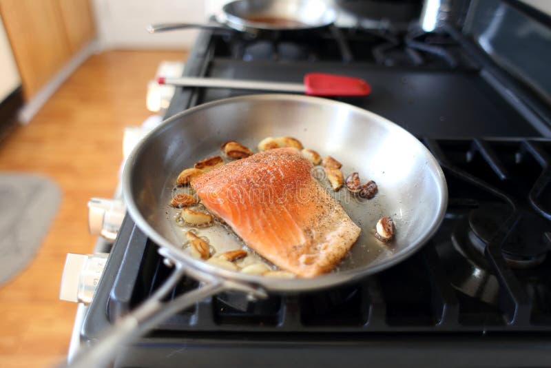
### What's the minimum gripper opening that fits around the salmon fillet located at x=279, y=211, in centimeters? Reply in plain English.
Around 9.4cm, I'd say.

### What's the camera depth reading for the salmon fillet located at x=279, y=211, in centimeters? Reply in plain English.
That's 55.6cm.

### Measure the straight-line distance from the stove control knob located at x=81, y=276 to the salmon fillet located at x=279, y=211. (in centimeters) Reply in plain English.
Straight line: 18.1cm.

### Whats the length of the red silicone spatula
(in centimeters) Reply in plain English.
Around 27.0cm long.

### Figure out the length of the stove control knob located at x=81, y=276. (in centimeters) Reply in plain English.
Maybe 4.9cm.

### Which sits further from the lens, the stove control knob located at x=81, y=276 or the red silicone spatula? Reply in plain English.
It's the red silicone spatula.

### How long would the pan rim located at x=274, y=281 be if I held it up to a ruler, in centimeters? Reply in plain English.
Estimated 23.1cm.

